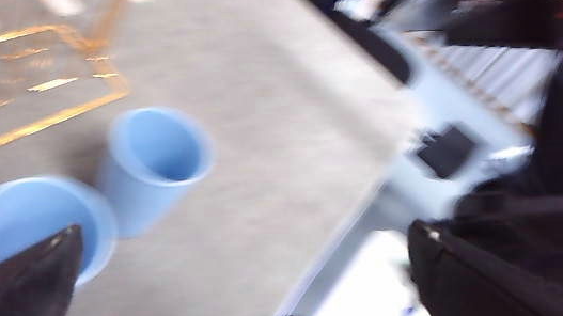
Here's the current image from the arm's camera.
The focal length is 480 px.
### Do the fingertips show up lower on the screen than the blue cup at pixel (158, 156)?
yes

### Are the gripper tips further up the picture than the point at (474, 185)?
no

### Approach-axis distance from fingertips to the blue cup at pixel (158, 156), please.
approximately 12.5 in

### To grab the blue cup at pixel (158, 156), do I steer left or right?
left

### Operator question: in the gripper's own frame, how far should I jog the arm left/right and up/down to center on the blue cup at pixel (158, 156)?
left by 3.3 in, then down by 4.2 in

